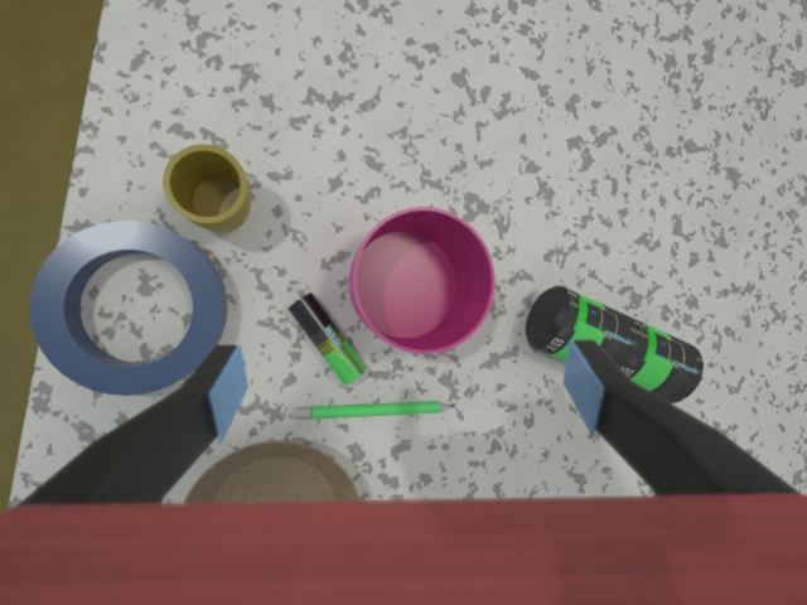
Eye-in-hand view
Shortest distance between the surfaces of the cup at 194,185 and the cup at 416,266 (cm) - 8 cm
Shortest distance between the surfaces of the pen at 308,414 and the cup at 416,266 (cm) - 5 cm
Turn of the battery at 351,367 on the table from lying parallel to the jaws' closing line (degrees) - 55°
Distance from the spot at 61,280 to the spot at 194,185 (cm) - 10 cm
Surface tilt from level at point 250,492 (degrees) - 0°
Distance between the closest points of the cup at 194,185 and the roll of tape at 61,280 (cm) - 1 cm
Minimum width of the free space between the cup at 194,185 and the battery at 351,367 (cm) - 6 cm
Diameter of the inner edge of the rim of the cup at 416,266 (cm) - 9 cm
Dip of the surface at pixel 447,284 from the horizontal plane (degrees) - 0°
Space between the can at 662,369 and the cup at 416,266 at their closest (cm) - 6 cm
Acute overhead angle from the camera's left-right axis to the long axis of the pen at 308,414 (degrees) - 0°
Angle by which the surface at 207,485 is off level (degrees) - 51°
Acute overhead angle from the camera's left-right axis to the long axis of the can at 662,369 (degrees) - 22°
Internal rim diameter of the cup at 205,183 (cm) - 4 cm
